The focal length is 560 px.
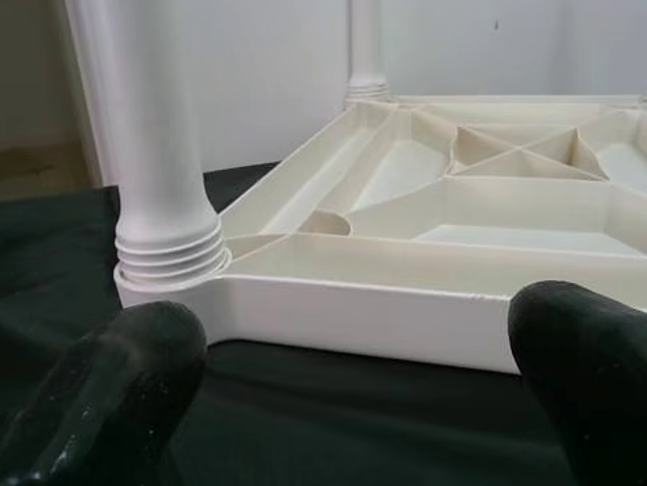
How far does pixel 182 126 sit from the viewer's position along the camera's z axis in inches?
9.89

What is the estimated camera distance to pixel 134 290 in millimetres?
259

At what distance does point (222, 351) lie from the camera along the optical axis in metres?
0.284

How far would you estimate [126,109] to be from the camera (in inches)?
9.32

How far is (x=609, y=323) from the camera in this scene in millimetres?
79

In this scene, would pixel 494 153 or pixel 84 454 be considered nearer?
pixel 84 454

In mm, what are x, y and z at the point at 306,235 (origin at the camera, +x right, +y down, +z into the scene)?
(-9, -4, 309)

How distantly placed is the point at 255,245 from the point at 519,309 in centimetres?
21.8

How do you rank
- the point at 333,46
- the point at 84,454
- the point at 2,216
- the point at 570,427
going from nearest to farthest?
1. the point at 84,454
2. the point at 570,427
3. the point at 2,216
4. the point at 333,46

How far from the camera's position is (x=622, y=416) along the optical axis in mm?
73

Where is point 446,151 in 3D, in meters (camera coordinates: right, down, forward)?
(0.112, -0.084, 0.521)

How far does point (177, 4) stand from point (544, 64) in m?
0.618

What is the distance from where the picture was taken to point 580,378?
0.082m

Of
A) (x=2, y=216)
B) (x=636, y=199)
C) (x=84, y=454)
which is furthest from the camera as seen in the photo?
(x=2, y=216)

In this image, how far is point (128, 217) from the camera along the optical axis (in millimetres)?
255

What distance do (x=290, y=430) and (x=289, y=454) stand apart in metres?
0.014

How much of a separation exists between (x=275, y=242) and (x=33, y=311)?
15.2 centimetres

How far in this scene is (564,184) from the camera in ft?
1.214

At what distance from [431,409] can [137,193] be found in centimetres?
16.0

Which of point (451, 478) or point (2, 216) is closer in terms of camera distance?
point (451, 478)

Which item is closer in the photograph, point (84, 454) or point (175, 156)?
point (84, 454)

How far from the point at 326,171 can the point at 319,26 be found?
0.211 meters

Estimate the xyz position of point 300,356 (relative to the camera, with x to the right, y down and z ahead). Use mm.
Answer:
(-12, 57, 279)
